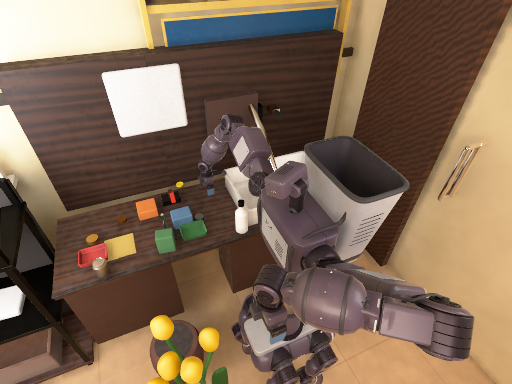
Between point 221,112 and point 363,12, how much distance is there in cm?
126.1

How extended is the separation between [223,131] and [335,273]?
3.228ft

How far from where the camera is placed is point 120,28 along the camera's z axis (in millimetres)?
1729

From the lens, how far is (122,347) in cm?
209.9

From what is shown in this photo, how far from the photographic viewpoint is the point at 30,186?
6.784ft

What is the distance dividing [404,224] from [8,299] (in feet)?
8.389

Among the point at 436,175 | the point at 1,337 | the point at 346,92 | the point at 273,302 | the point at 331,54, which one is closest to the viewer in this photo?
the point at 273,302

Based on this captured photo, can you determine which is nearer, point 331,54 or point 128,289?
point 128,289

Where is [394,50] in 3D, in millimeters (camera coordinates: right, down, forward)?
(868, -887, 1937)

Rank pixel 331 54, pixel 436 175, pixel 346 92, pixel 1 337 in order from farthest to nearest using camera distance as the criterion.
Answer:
pixel 346 92, pixel 331 54, pixel 436 175, pixel 1 337

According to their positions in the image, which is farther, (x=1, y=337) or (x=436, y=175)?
(x=436, y=175)

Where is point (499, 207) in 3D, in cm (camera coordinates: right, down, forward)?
(131.4, 8.4, 166.6)

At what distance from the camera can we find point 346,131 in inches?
106.67

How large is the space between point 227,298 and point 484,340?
68.01 inches

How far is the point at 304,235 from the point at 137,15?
5.165 feet

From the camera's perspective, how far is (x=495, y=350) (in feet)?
6.258

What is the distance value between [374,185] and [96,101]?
59.89 inches

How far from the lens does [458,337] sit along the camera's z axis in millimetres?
553

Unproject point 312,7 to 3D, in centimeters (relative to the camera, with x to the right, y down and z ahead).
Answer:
(36.5, -119.1, 199.4)

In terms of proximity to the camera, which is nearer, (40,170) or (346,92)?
(40,170)

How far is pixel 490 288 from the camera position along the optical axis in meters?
1.834

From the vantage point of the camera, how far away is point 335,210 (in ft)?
3.352

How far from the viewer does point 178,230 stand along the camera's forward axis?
5.775ft
